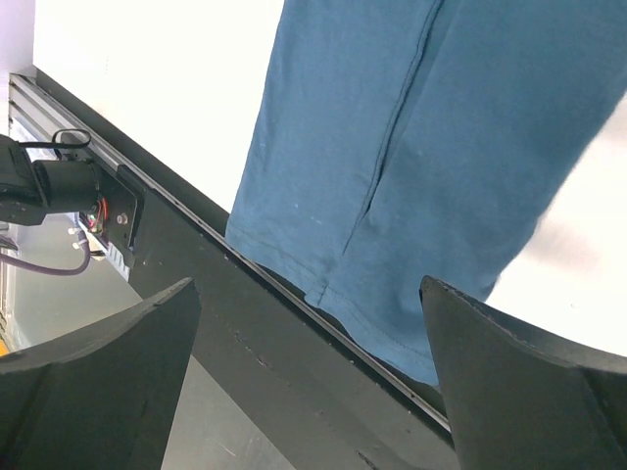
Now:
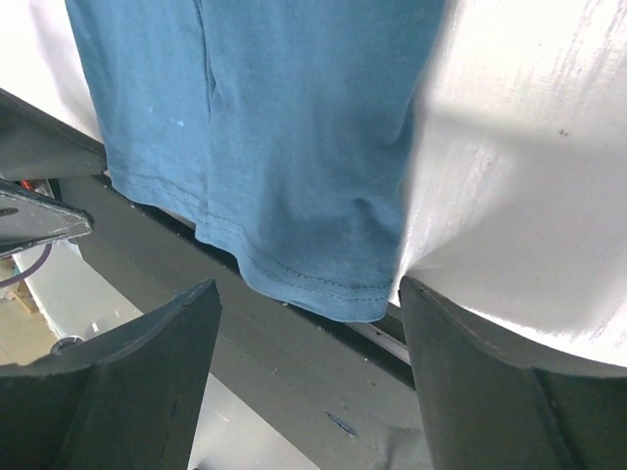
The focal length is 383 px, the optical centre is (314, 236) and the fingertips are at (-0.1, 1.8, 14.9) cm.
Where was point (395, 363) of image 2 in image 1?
[429, 419]
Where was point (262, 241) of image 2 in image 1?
[377, 318]
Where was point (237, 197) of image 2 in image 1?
[356, 283]
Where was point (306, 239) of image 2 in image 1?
[413, 324]
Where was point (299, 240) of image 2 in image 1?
[407, 324]
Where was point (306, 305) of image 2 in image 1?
[396, 365]
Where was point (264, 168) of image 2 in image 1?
[386, 272]
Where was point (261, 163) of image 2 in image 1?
[385, 268]
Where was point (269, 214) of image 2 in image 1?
[385, 301]
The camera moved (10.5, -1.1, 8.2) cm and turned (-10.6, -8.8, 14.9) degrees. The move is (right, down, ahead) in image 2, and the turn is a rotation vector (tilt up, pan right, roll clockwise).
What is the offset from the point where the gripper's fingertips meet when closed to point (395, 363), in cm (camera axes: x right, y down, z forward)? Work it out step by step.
In image 1: (429, 419)
Lens distortion: small
Without the rotation = (429, 419) rotated by (10.6, 8.8, -14.9) degrees = (522, 305)
Parallax in x = 522 − 395 = 127 px
Pixels from centre = 522 − 314 = 208 px
Depth = (focal length × move right − pixels from centre × move ahead) ÷ parallax = (383 × 10.5 − 208 × 8.2) ÷ 127 = (4021.5 − 1705.6) ÷ 127 = 2315.9 ÷ 127 = 18.2 cm
Right of the camera = (x − centre x) × depth ÷ focal length = (395 − 314) × 18.2 ÷ 383 = 3.8 cm
Down from the camera = (y − centre y) × depth ÷ focal length = (363 − 236) × 18.2 ÷ 383 = 6.0 cm
Offset = (right, down, depth) − fingertips = (3.8, 6.0, 18.2) − (-0.1, 1.8, 14.9) = (3.9, 4.2, 3.3) cm
Would closing now pinch that exact spot? no
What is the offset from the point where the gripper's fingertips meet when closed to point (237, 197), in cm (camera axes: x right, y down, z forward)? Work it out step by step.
In image 1: (356, 283)
Lens distortion: small
Without the rotation = (356, 283) rotated by (10.6, 8.8, -14.9) degrees = (418, 192)
Parallax in x = 418 − 237 = 181 px
Pixels from centre = 418 − 314 = 104 px
Depth = (focal length × move right − pixels from centre × move ahead) ÷ parallax = (383 × 10.5 − 104 × 8.2) ÷ 181 = (4021.5 − 852.8) ÷ 181 = 3168.7 ÷ 181 = 17.5 cm
Right of the camera = (x − centre x) × depth ÷ focal length = (237 − 314) × 17.5 ÷ 383 = -3.5 cm
Down from the camera = (y − centre y) × depth ÷ focal length = (197 − 236) × 17.5 ÷ 383 = -1.8 cm
Offset = (right, down, depth) − fingertips = (-3.5, -1.8, 17.5) − (-0.1, 1.8, 14.9) = (-3.4, -3.6, 2.6) cm
Would closing now pinch that exact spot? no
